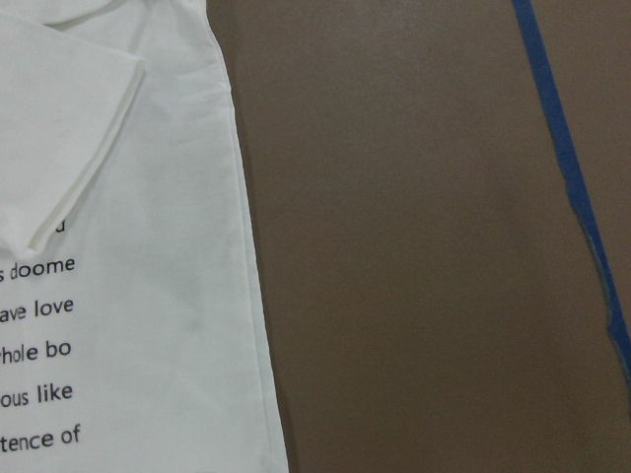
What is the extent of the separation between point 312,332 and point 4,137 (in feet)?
0.695

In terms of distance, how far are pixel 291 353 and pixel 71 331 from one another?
12.0cm

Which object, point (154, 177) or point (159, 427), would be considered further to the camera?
point (154, 177)

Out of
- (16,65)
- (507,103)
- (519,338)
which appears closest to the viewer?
(519,338)

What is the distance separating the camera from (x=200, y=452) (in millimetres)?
227

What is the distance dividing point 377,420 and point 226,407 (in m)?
0.075

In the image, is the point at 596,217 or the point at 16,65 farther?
the point at 16,65

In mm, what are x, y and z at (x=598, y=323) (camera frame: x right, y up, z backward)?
(137, -43, -220)

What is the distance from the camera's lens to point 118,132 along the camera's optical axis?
26.3 cm

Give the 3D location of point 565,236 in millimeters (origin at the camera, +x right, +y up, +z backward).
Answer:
(125, 0, -229)

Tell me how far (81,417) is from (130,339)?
0.046 meters

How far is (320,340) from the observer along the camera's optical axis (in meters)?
0.232

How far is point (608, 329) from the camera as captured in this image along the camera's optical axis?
0.219m

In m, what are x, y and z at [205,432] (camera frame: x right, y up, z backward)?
(-0.056, -0.099, -0.228)

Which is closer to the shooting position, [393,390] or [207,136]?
[393,390]

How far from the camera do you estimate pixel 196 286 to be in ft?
0.796

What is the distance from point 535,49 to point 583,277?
124 mm

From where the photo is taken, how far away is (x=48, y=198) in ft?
0.839

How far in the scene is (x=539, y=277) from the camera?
22.7 centimetres

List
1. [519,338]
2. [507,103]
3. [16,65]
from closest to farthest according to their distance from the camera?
[519,338], [507,103], [16,65]

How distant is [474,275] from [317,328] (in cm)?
8.4

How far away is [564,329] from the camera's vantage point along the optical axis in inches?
8.72

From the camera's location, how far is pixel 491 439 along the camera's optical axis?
0.709 ft
